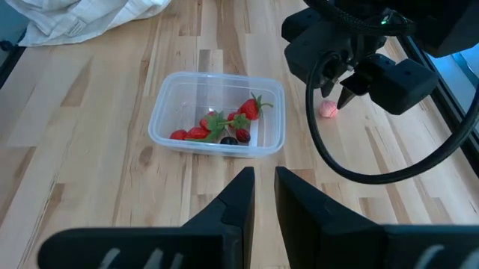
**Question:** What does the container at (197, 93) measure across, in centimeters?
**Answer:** 17.3 centimeters

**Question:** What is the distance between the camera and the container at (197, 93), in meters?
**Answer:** 0.388 meters

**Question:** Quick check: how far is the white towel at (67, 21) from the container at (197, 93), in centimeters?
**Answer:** 28.4 centimeters

